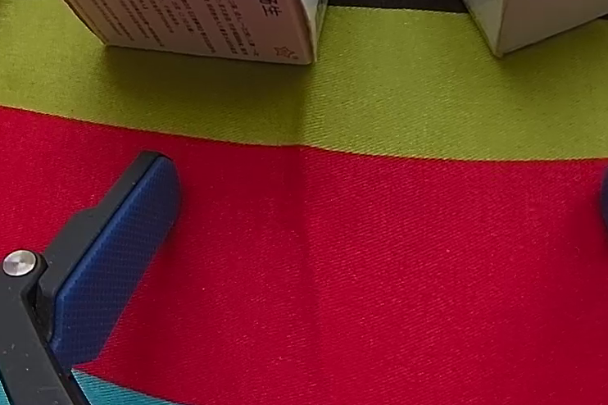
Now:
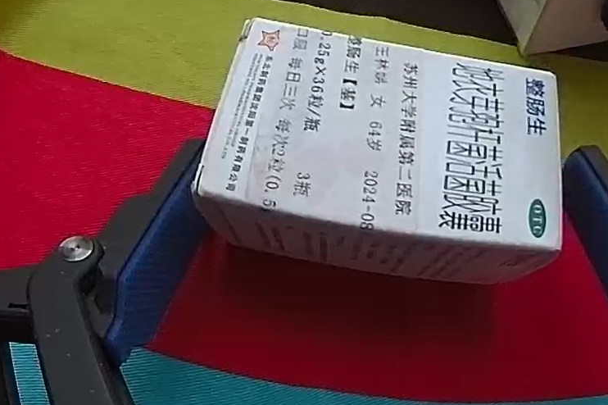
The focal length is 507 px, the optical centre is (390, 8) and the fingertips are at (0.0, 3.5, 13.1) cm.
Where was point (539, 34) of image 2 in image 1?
[507, 30]
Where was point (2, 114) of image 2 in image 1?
out of view
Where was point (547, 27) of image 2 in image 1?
[514, 21]
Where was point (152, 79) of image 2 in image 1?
[77, 106]
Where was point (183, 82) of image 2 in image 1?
[105, 104]
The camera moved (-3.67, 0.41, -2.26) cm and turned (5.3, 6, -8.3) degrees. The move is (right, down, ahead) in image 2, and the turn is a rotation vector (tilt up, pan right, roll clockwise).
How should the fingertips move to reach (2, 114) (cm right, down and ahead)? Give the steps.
Same point in image 1: out of view, so can't triangulate
Depth ≈ 11.1 cm
Right of the camera ≈ -11.1 cm
Down from the camera ≈ 3.0 cm
From the fingertips = (right, down, depth) - fingertips = (-11.1, 3.0, 11.1) - (0.0, 3.5, 13.1) = (-11.1, -0.5, -2.0) cm
Between the fingers? no
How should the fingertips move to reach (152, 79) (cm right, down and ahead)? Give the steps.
Same point in image 1: (77, 106)
Lens distortion: too large to triangulate
Depth ≈ 13.1 cm
Right of the camera ≈ -6.7 cm
Down from the camera ≈ 2.0 cm
From the fingertips = (right, down, depth) - fingertips = (-6.7, 2.0, 13.1) - (0.0, 3.5, 13.1) = (-6.7, -1.5, 0.0) cm
Between the fingers? no
